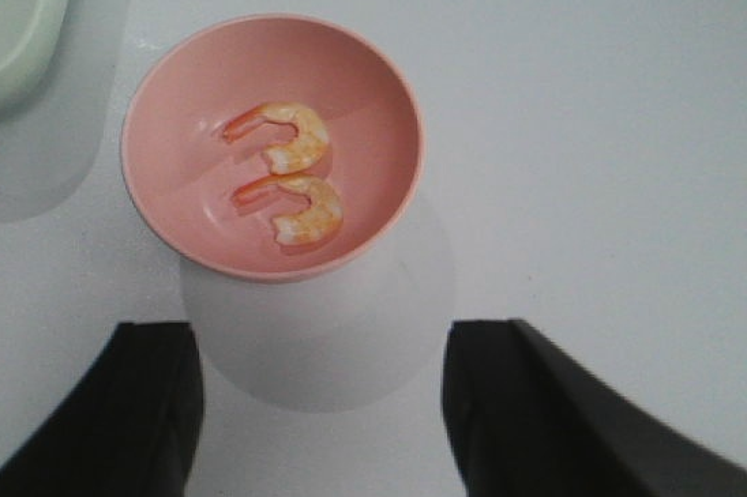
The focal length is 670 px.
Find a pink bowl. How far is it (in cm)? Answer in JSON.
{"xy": [246, 63], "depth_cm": 34.0}
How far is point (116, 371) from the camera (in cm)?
9.9
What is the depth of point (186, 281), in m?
0.335
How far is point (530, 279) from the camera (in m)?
0.336
